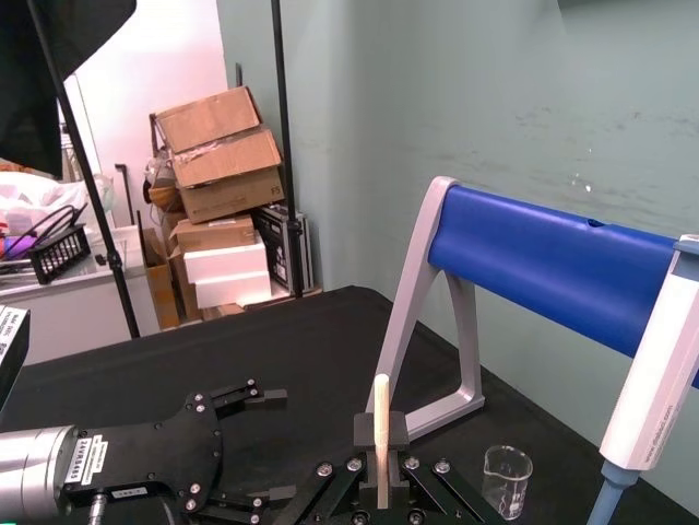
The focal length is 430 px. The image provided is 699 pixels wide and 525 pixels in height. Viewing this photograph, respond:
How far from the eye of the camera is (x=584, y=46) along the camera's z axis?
0.634m

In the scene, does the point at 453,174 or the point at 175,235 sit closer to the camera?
the point at 453,174

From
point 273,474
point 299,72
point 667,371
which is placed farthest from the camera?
point 299,72

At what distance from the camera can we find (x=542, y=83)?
70.7cm

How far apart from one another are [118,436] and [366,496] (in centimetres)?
23.8

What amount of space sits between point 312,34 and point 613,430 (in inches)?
56.91

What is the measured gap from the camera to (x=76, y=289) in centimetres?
104.4

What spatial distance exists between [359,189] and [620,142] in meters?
0.796

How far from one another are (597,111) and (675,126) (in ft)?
0.364

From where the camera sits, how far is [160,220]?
216.0cm

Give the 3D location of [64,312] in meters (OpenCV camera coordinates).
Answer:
(-0.713, 0.105, 1.052)

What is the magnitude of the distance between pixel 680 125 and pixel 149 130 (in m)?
2.351

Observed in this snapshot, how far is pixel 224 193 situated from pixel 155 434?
1.488 meters

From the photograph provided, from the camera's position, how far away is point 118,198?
7.473 feet

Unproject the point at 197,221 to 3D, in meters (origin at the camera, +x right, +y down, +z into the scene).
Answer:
(-0.622, -0.191, 1.706)

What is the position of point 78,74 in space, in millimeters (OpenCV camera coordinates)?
(-1328, -937, 2051)

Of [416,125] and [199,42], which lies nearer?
[416,125]

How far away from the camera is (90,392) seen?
54.3 centimetres

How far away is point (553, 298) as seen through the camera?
0.282m

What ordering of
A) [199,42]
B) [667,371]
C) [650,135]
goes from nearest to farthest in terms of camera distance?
[667,371], [650,135], [199,42]

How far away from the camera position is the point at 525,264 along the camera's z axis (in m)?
0.301

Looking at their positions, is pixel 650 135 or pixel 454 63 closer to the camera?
pixel 650 135

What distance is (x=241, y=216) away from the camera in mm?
1775
